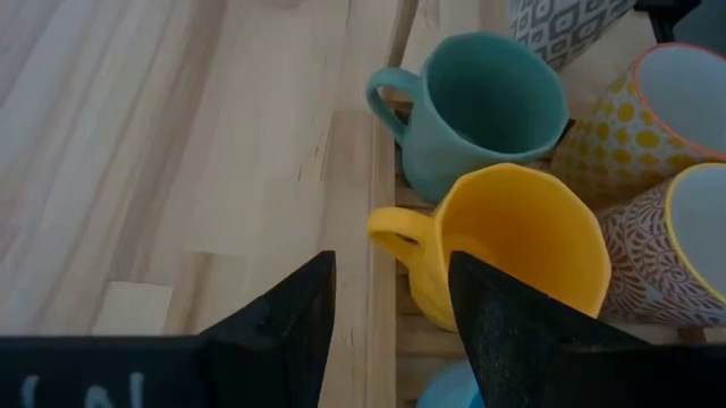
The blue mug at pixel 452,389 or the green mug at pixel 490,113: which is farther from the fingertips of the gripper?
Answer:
The green mug.
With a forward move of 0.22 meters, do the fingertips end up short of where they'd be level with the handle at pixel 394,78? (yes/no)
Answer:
No.
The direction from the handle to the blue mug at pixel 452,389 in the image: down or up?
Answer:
Down.
